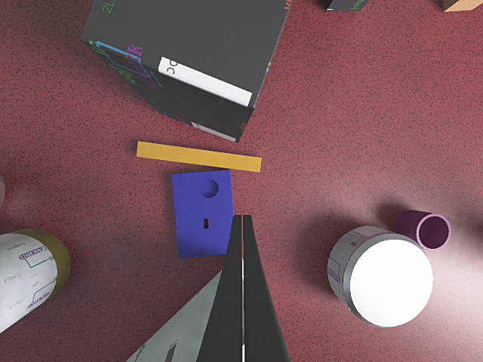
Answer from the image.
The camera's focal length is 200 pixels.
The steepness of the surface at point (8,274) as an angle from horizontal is 90 deg.
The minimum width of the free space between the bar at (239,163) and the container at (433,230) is 15.5 cm.
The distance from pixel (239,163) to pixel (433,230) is 20.9 cm.
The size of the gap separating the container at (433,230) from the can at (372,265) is 0.5 cm.
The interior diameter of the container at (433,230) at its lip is 3.1 cm.
